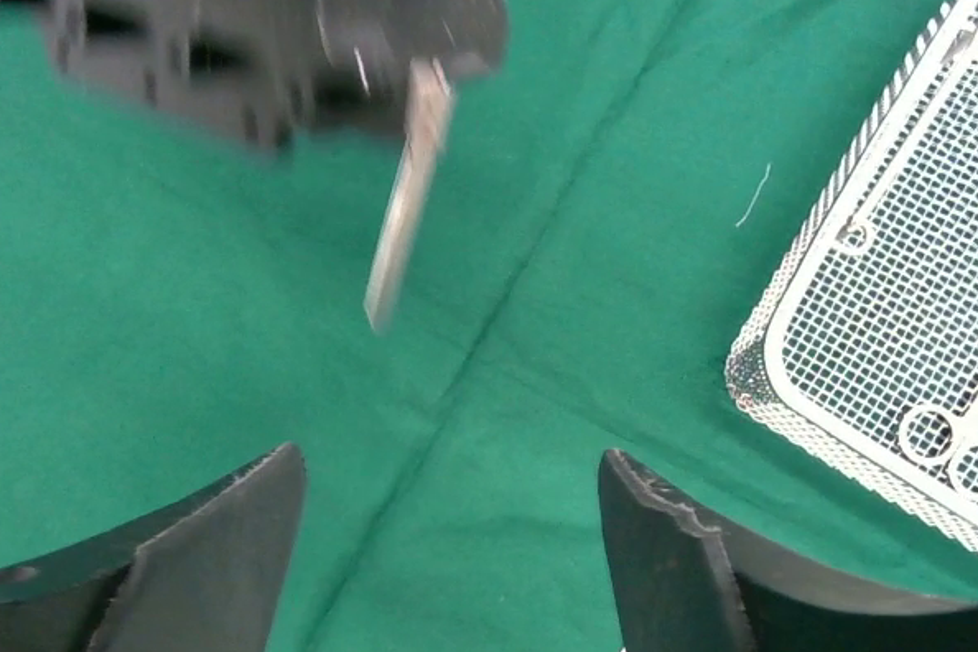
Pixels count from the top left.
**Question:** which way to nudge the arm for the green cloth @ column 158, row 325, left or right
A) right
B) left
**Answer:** B

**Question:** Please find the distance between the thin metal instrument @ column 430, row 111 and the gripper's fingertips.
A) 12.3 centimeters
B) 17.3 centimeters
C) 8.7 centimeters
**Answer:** C

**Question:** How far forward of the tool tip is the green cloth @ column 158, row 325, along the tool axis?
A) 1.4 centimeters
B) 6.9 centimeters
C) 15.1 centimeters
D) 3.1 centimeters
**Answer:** C

